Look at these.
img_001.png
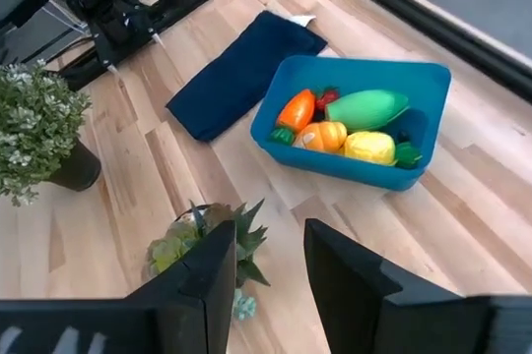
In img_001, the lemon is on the right.
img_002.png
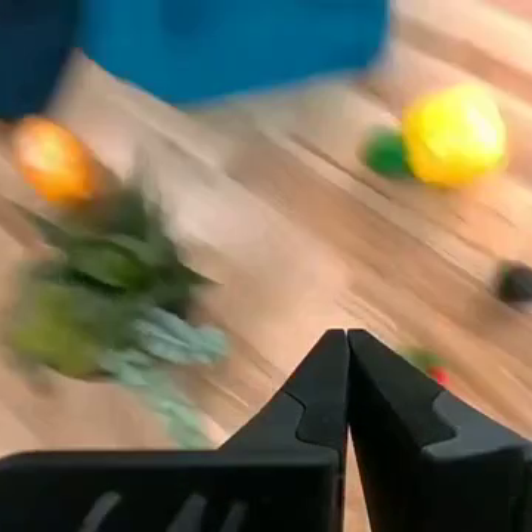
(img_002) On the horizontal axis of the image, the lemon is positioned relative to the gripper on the right.
